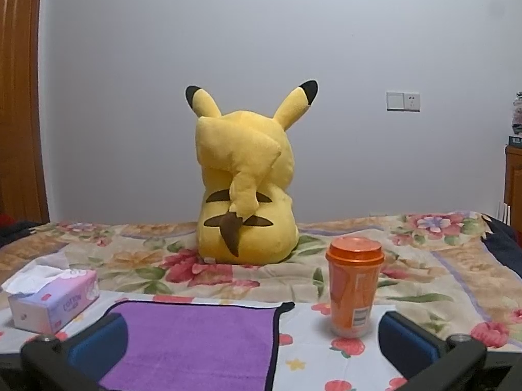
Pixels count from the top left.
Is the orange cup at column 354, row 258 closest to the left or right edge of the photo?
right
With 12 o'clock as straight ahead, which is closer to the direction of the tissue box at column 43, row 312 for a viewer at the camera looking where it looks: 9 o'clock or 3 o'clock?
9 o'clock
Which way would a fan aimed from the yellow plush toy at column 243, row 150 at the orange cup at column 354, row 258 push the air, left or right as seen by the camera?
right
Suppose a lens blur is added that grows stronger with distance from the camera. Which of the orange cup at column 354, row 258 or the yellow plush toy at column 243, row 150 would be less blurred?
the orange cup
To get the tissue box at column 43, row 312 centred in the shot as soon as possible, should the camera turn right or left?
left
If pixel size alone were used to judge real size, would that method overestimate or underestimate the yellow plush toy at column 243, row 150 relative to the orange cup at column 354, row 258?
underestimate
